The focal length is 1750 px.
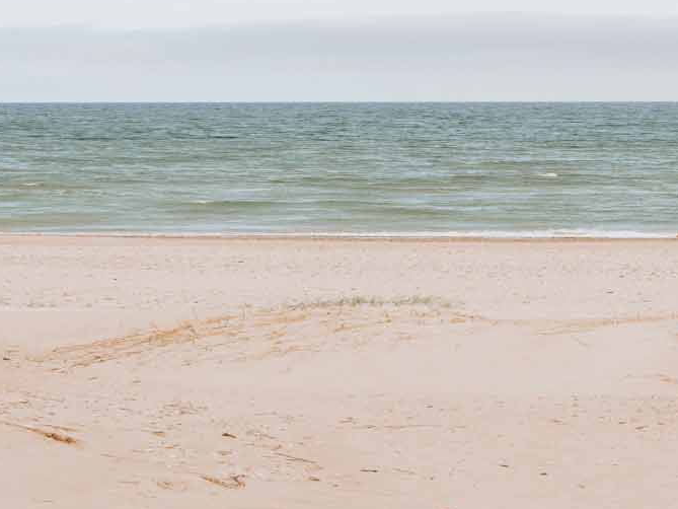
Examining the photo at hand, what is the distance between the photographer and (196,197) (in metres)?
34.8

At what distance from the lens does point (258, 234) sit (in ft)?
88.3

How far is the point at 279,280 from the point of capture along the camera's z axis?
1985 cm

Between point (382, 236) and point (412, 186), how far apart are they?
36.0ft

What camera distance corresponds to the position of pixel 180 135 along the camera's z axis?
68.6 m

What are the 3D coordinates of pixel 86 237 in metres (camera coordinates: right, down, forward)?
(-3.61, -0.23, 25.86)

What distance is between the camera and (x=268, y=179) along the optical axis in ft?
128

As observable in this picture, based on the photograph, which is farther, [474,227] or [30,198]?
[30,198]

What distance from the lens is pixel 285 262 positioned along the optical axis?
21924 mm

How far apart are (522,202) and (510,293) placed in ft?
48.5

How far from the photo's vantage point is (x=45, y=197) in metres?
34.4

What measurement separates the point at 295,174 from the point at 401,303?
26.3 m

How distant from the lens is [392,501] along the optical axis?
7183 mm

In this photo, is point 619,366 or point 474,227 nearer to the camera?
point 619,366

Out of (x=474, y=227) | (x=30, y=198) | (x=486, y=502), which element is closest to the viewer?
(x=486, y=502)

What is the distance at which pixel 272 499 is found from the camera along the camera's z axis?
22.9 ft

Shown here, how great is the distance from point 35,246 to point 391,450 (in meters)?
16.4

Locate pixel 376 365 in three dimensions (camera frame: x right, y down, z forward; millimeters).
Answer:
(246, 695, 10960)

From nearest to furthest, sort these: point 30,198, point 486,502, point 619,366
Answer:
1. point 486,502
2. point 619,366
3. point 30,198

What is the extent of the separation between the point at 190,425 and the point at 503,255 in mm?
13764

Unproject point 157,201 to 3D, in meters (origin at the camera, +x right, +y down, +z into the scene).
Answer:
(-3.38, -1.00, 33.78)

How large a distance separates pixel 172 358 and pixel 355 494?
446cm
